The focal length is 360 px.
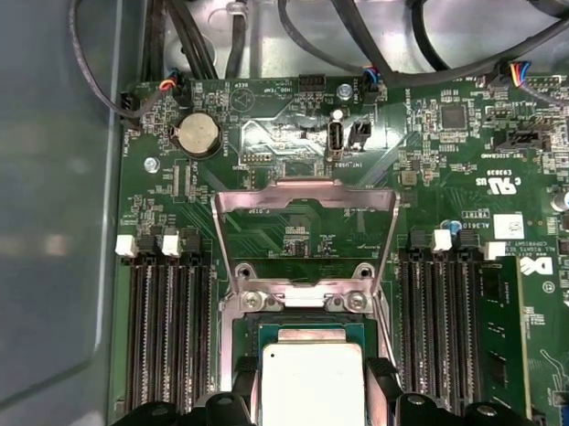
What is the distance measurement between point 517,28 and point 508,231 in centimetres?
11.2

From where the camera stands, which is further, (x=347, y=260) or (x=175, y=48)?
(x=175, y=48)

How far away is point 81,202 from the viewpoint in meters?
0.153

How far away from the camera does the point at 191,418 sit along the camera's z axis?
9.8 centimetres

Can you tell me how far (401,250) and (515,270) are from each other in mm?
46

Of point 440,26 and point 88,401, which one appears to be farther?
point 440,26

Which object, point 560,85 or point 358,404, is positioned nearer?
point 358,404

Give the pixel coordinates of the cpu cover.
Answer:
(304, 198)

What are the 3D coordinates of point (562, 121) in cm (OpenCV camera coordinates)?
(13.2, -4.4, 17.0)

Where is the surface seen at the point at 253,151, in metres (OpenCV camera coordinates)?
(-0.015, -0.030, 0.177)

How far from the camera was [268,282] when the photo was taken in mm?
160

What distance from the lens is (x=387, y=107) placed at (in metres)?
0.176

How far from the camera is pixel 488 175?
169 millimetres

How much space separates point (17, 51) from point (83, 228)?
69mm

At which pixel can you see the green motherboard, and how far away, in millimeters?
(424, 166), 171 millimeters

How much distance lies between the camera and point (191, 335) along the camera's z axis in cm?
16.5

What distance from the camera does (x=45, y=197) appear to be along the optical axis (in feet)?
0.428

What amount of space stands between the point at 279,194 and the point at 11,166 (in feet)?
0.283

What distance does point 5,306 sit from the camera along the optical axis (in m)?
0.112
